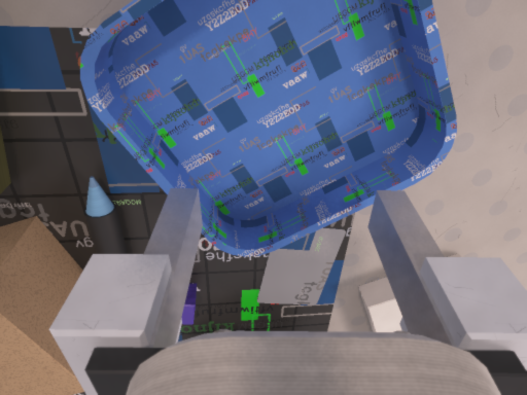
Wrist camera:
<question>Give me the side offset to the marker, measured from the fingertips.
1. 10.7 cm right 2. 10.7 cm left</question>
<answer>2.</answer>
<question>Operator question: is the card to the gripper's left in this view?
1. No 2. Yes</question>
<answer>1.</answer>
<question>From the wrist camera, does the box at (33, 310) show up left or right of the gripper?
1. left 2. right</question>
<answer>1.</answer>
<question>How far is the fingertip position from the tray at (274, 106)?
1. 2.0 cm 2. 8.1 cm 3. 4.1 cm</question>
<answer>2.</answer>
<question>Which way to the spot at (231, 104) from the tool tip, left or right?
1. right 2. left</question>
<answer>2.</answer>
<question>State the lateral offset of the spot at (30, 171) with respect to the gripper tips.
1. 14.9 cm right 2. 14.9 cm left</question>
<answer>2.</answer>
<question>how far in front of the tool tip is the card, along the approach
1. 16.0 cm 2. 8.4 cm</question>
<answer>2.</answer>
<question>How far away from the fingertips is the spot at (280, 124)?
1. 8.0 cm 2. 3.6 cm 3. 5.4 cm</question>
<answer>1.</answer>
